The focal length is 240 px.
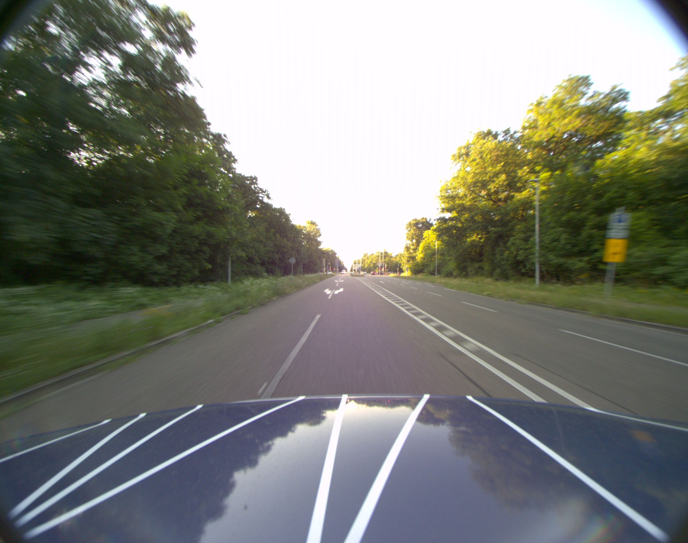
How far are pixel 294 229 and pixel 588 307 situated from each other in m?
41.5

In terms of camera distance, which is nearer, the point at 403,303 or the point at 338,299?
the point at 403,303

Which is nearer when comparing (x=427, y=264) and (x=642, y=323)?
(x=642, y=323)

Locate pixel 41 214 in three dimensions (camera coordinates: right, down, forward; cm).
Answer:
(-1058, -206, 842)

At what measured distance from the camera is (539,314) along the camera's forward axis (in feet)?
32.3

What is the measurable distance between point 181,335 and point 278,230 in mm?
36676

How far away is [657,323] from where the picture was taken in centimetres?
735

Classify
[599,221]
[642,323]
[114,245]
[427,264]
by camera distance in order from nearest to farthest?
[642,323] → [114,245] → [599,221] → [427,264]

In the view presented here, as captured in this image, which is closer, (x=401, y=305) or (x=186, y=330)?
(x=186, y=330)

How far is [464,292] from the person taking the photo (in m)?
20.2

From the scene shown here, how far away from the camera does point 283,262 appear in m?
39.4

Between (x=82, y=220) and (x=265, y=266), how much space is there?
25.4 metres

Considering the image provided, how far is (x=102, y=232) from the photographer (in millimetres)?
9145

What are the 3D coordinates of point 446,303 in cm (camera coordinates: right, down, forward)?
(510, 149, 1215)

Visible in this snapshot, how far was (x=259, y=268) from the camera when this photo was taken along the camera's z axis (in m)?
29.3

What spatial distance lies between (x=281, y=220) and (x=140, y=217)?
31610mm

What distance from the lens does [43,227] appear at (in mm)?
7887

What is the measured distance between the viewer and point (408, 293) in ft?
55.2

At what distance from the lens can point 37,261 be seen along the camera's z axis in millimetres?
7634

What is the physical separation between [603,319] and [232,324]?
1305 centimetres

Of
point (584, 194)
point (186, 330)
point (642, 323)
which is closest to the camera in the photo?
point (186, 330)

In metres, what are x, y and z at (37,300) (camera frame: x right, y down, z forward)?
(-9.42, 0.81, 7.38)

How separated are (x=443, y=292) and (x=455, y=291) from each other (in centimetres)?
206
